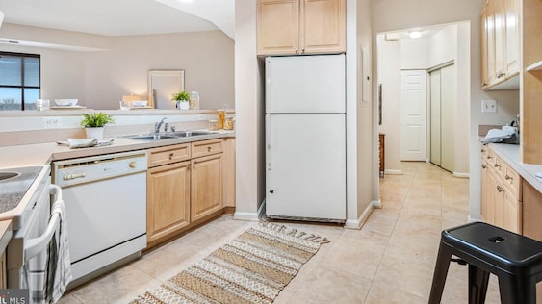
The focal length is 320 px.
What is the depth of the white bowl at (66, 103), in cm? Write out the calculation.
Edges: (54, 102), (78, 102)
Actual size ≈ 21.3 cm
Size in the image = 78 - 54 = 24 px
Distance from the camera = focal length × actual size / size in the image = 320 × 21.3 / 24 = 284.0 cm
